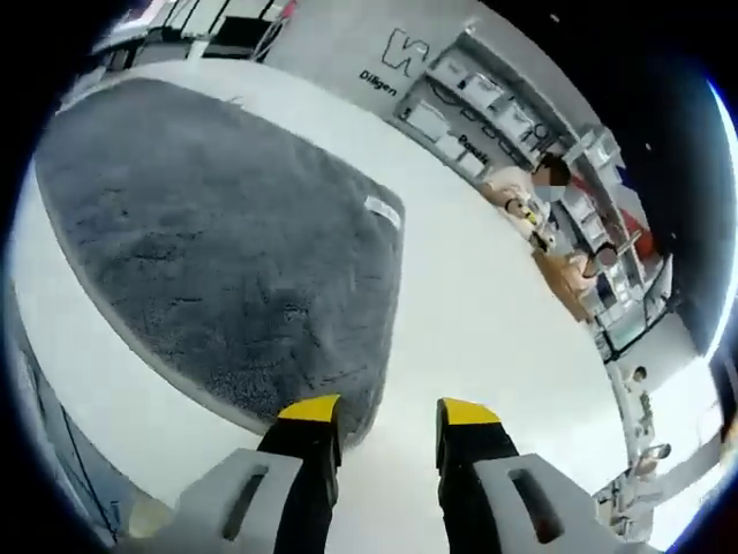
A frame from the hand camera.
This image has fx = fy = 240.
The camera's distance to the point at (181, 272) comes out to 11 centimetres.
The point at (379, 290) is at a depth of 20 centimetres.
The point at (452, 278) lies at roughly 29 centimetres from the camera.
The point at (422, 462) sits 13 centimetres from the camera.
